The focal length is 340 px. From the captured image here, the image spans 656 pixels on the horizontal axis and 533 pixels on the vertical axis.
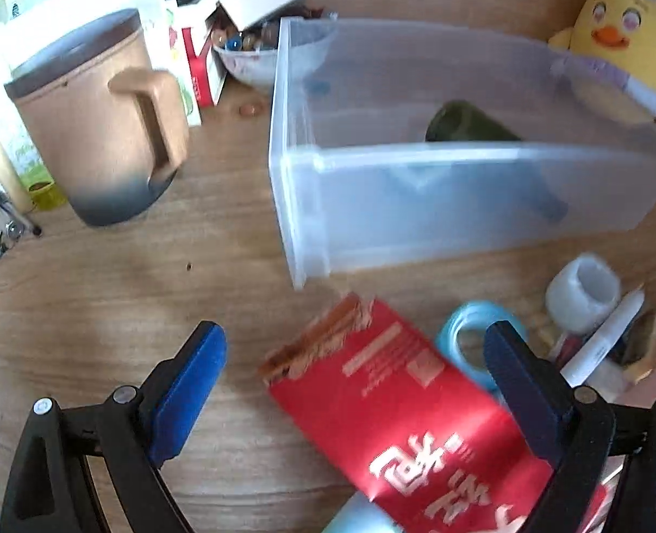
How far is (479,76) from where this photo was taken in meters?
0.221

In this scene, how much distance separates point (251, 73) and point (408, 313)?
0.211 metres

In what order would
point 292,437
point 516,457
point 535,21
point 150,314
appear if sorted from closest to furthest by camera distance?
point 516,457 → point 292,437 → point 150,314 → point 535,21

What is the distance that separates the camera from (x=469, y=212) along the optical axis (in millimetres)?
132

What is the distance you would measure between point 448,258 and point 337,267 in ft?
0.192

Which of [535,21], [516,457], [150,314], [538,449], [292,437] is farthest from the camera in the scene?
[535,21]

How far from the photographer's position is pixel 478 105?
0.246 m

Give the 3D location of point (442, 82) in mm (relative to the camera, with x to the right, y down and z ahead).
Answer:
(90, -147, 227)

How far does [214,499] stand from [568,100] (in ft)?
1.228

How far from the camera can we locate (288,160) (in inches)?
3.76

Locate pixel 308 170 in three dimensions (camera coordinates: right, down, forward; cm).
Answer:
(-0.6, -2.9, 9.9)

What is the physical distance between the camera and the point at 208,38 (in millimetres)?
207

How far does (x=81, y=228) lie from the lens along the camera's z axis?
0.602ft

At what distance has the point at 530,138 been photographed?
22.7 cm

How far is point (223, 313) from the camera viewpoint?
153 mm

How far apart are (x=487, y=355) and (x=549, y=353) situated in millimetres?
64

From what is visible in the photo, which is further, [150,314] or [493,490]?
[150,314]

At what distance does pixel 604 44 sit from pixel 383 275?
33.8cm

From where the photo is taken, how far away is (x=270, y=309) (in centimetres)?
15.4

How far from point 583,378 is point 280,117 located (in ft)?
0.511

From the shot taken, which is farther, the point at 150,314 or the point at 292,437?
the point at 150,314

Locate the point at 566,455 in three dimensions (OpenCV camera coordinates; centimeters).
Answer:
(4.5, 3.9, 4.6)

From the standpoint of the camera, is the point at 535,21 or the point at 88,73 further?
the point at 535,21
